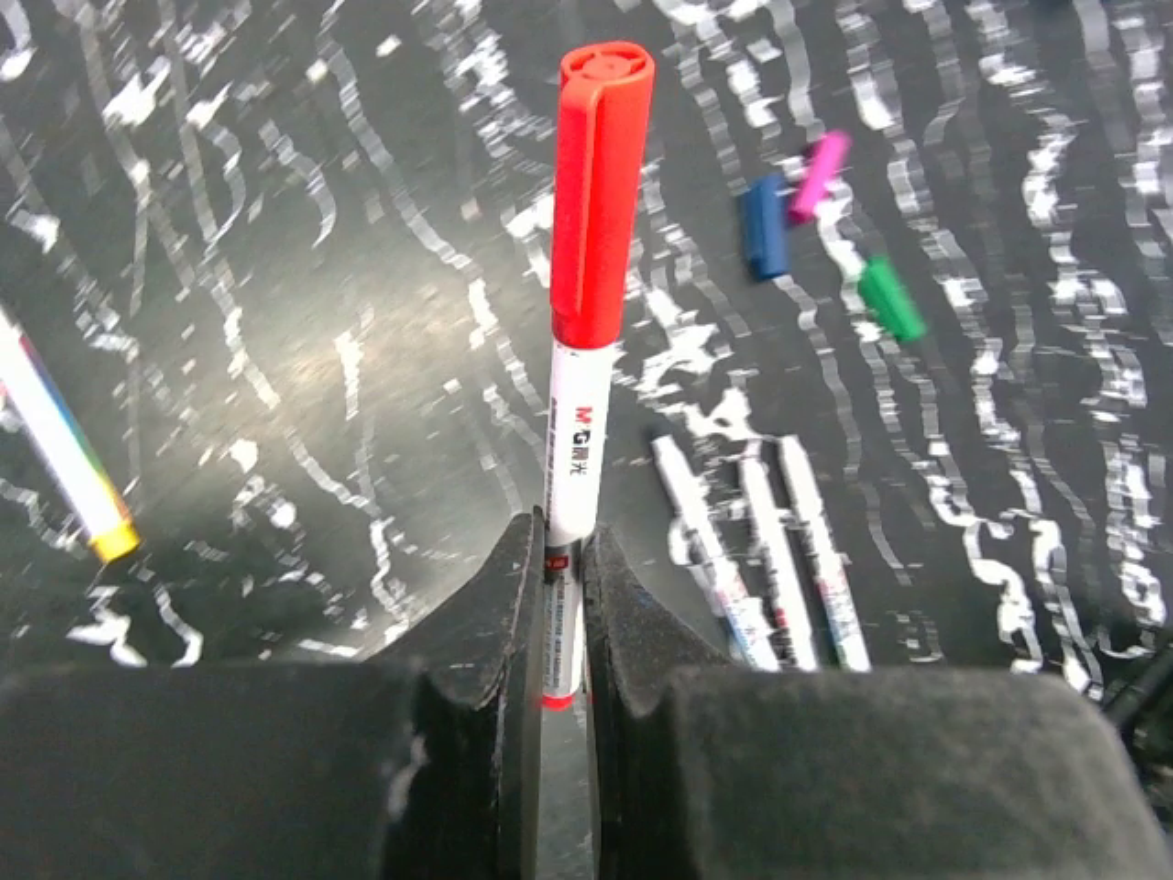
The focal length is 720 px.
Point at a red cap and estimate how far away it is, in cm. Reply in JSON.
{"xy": [605, 101], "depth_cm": 8.7}
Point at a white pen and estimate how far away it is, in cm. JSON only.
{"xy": [796, 466], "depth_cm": 30.1}
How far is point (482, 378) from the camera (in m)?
0.253
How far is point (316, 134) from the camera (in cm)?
23.4
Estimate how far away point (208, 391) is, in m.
0.217
